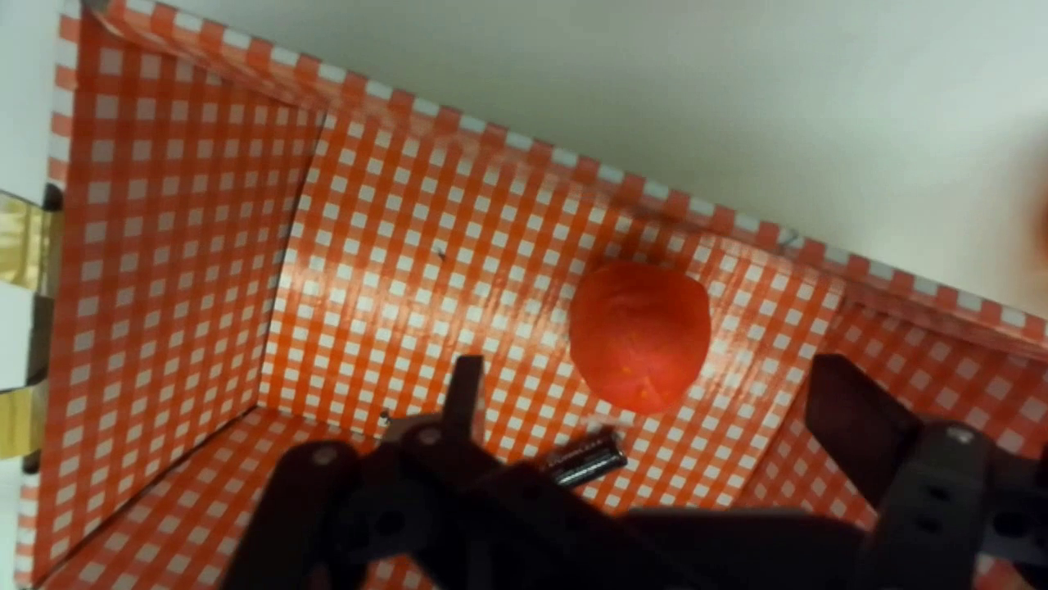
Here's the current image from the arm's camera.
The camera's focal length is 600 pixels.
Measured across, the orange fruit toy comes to 5 cm.
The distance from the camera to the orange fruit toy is 20 cm.
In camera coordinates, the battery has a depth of 25 cm.
